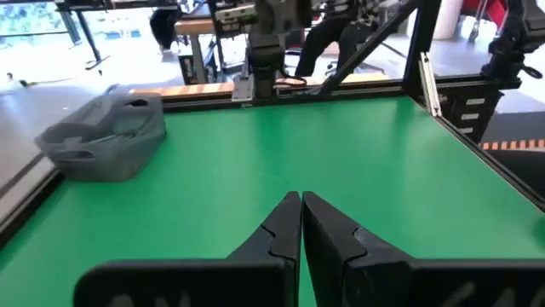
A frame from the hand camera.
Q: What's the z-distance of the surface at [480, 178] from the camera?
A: 423 mm
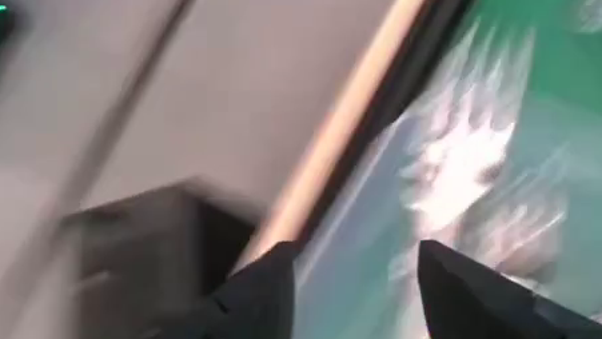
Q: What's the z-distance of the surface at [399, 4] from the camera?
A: 233 mm
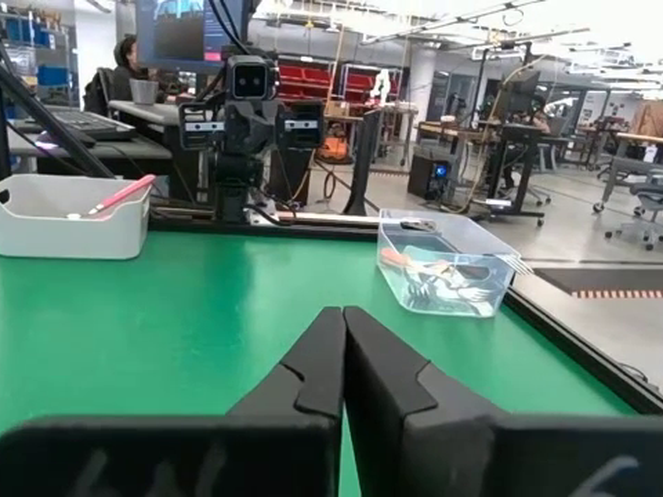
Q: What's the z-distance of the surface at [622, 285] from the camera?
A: 3535 mm
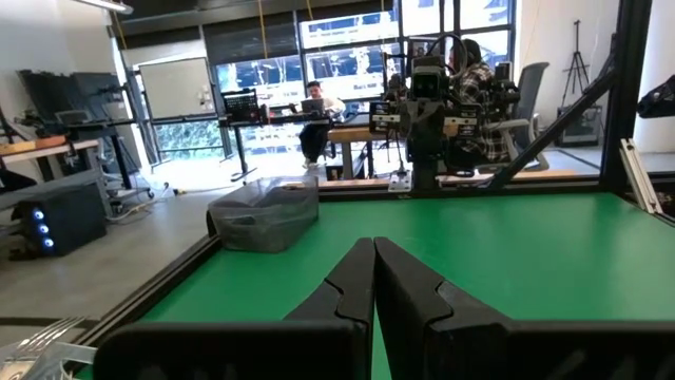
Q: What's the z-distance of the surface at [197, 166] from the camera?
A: 4688 mm
